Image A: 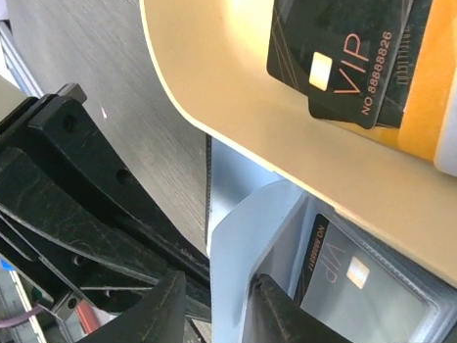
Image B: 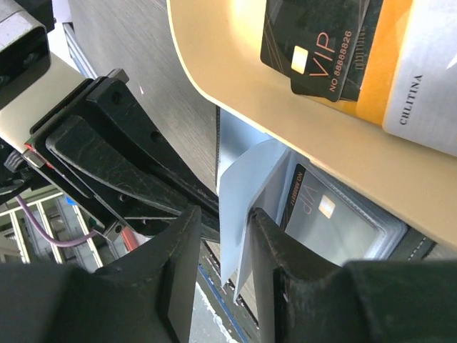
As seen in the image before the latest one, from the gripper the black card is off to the right.
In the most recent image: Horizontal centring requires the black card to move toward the left.
